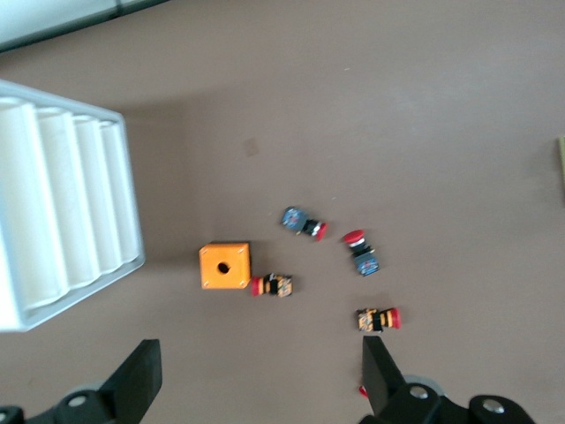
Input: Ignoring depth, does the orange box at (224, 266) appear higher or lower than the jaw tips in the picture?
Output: Higher.
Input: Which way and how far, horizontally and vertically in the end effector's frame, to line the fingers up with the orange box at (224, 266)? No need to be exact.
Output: 97 millimeters to the left / 64 millimeters down.
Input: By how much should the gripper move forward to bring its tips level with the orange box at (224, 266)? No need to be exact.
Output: 432 millimeters.
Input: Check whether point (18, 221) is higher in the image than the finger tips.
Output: Yes.
